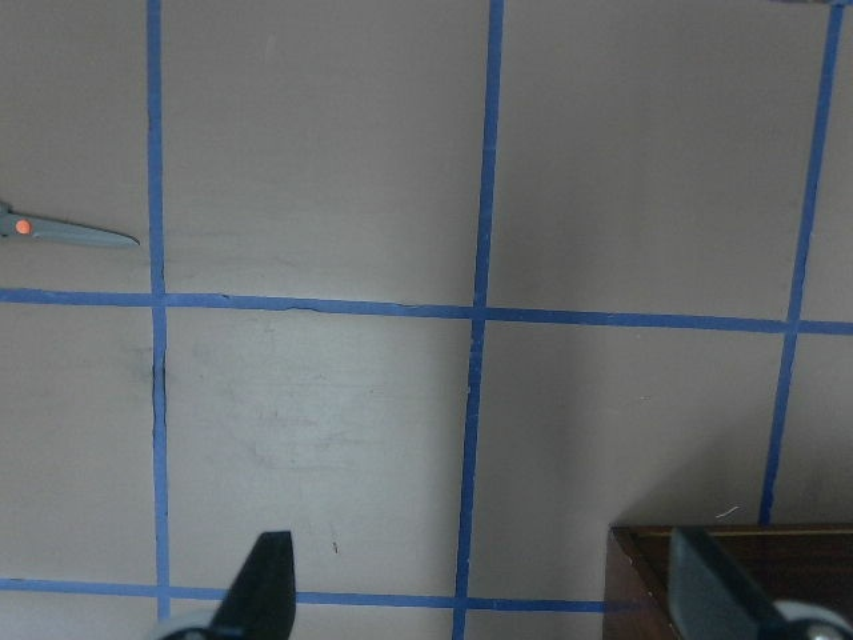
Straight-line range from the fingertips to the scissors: 443 millimetres.
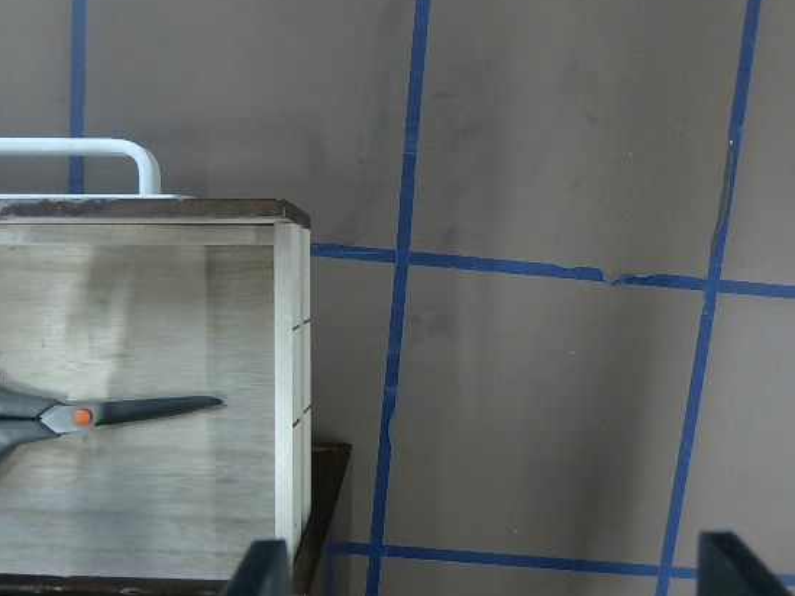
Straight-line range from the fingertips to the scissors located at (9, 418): 357 millimetres.
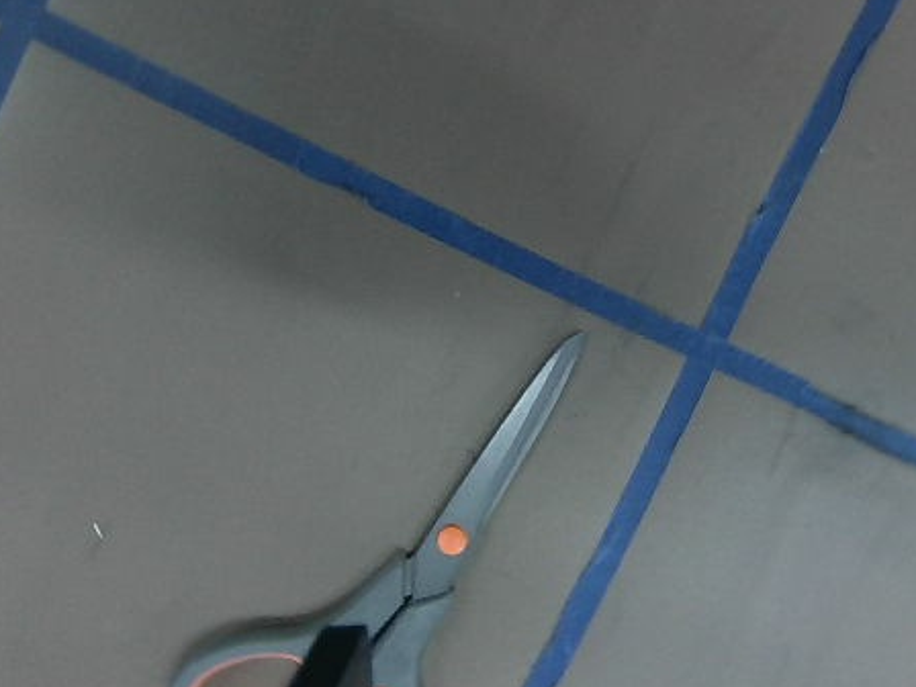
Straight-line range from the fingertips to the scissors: 181 millimetres.
